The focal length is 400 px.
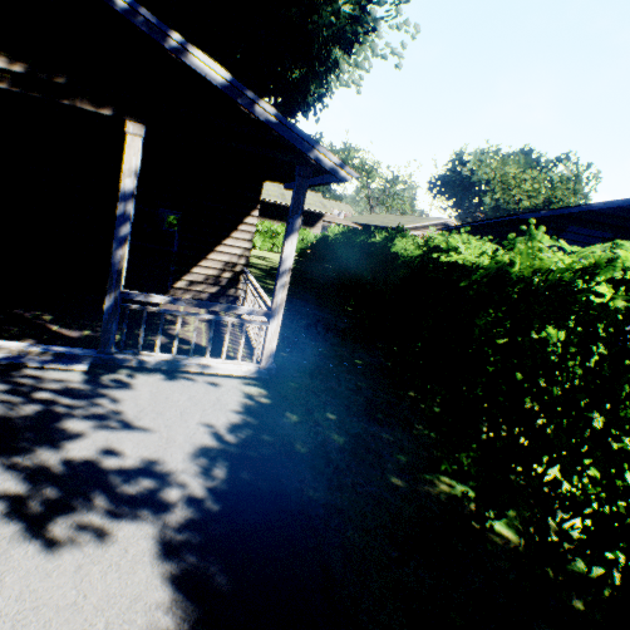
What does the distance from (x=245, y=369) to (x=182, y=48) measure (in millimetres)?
4701

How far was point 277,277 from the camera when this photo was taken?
6.59 meters

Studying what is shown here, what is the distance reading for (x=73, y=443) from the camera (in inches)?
169

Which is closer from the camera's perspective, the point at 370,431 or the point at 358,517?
the point at 358,517

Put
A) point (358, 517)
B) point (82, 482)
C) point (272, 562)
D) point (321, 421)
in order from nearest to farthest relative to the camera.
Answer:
point (272, 562)
point (82, 482)
point (358, 517)
point (321, 421)

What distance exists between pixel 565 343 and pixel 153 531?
3.79m

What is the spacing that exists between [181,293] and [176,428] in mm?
6707

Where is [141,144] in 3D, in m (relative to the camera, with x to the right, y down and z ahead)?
(-2.47, -2.42, 5.52)

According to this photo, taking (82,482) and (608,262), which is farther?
(82,482)

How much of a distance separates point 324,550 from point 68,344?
5.11 m

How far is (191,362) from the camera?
21.5ft

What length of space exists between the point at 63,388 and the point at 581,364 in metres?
5.75

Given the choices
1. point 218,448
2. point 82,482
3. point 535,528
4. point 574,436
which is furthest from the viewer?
point 218,448

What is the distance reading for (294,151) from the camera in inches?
240

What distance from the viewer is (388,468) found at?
512 cm

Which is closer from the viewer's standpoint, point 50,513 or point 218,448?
point 50,513

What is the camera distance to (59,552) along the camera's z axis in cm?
308

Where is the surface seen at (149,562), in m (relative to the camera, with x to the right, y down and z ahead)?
(-1.25, 1.86, 3.16)

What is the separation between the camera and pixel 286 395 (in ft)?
21.4

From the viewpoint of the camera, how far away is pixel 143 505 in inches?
146

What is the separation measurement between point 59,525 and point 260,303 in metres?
5.33

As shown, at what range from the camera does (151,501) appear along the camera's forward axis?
3.76m

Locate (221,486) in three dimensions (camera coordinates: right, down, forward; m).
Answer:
(-0.94, 1.70, 4.15)
